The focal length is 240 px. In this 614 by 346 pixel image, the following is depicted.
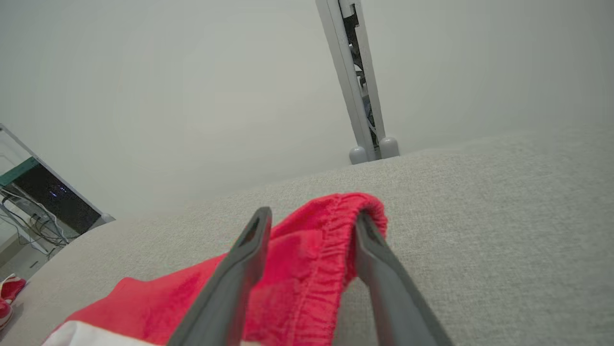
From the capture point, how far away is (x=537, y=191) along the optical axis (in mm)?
169

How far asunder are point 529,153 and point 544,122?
32.5cm

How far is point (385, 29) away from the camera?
0.376 m

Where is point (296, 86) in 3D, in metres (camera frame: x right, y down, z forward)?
(-0.018, -0.163, 0.457)

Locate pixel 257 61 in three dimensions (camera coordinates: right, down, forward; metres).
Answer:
(-0.089, -0.202, 0.438)

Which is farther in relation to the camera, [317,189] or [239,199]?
[239,199]

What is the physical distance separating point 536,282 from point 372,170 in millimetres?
161

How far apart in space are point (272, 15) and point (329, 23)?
9.5cm

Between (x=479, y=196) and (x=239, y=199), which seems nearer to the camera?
(x=479, y=196)

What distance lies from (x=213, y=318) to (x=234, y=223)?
0.706ft

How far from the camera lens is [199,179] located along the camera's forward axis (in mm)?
649

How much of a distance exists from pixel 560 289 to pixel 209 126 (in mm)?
572

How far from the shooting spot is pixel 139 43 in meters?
0.444

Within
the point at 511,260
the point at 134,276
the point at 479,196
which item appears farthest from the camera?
the point at 134,276

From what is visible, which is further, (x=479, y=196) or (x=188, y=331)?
(x=479, y=196)

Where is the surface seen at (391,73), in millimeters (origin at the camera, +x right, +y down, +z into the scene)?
(153, -173, 418)

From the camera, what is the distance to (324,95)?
46.1cm

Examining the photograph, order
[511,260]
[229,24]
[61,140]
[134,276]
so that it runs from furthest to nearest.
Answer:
[61,140], [229,24], [134,276], [511,260]

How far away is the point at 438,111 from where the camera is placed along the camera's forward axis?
1.455 ft

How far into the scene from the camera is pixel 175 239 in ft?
0.952

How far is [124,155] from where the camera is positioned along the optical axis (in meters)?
0.629

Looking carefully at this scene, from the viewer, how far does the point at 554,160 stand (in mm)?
186

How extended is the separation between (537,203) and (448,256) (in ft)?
0.253
